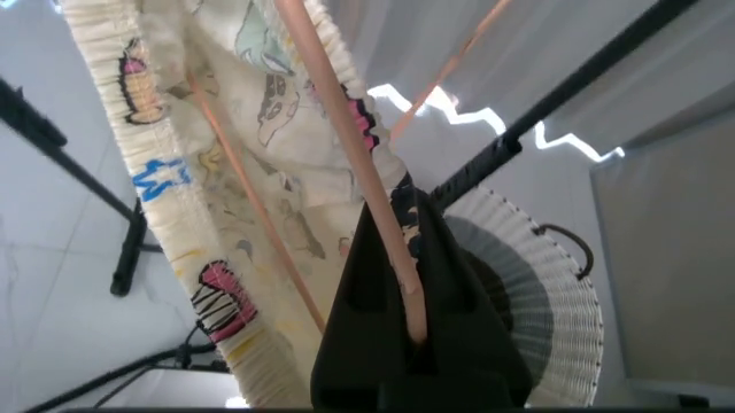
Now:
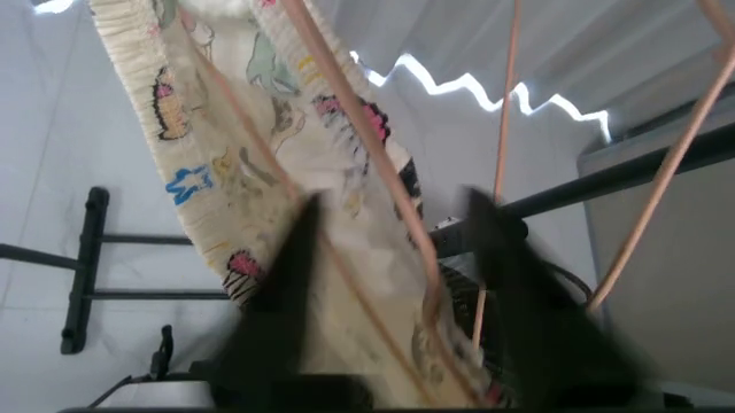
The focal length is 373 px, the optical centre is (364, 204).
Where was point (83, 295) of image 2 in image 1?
[133, 246]
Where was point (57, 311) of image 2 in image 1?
[111, 257]
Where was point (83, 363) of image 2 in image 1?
[128, 305]
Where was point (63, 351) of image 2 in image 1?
[112, 291]
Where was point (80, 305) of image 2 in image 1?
[131, 255]
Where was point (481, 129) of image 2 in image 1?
hidden
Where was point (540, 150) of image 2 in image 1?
[554, 182]
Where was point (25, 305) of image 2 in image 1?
[86, 249]
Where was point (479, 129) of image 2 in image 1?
hidden
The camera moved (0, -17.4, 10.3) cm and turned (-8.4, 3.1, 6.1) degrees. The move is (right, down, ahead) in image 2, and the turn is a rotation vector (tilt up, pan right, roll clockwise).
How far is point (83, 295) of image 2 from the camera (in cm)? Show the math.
Same point in image 1: (133, 246)
Lens distortion: small
With the camera's turn undone = (133, 246) rotated by (8.4, -3.1, -6.1) degrees = (110, 218)
Parallax in y = 218 - 295 = -77 px
Pixels from centre = 218 - 204 = 14 px
Depth = (focal length × move down - pixels from centre × move ahead) / parallax = (373 × (-17.4) - 14 × 10.3) / (-77) = (-6490.2 - 144.2) / (-77) = -6634.4 / (-77) = 86.2 cm
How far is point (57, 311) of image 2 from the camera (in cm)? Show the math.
Same point in image 1: (111, 257)
Lens distortion: small
With the camera's turn undone = (111, 257) rotated by (8.4, -3.1, -6.1) degrees = (89, 231)
Parallax in y = 231 - 311 = -80 px
Pixels from centre = 231 - 204 = 27 px
Depth = (focal length × move down - pixels from centre × move ahead) / parallax = (373 × (-17.4) - 27 × 10.3) / (-80) = (-6490.2 - 278.1) / (-80) = -6768.3 / (-80) = 84.6 cm
